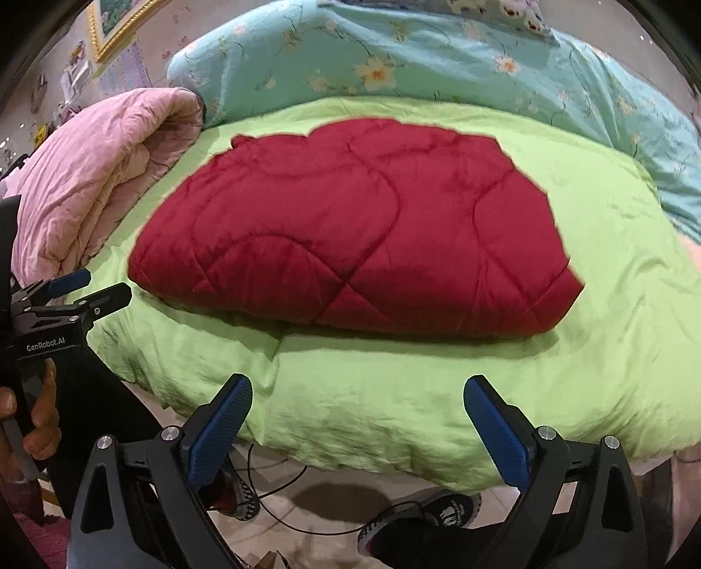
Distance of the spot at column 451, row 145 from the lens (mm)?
The spot at column 451, row 145 sits about 258 mm away.

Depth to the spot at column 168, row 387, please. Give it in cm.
Approximately 25.4 cm.

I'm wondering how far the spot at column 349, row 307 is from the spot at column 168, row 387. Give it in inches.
I get 9.8 in.

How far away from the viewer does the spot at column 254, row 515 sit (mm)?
It's about 424 mm away.

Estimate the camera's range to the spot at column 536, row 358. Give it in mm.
It's roughly 177 mm from the lens.

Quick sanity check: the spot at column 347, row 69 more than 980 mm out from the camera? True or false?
false

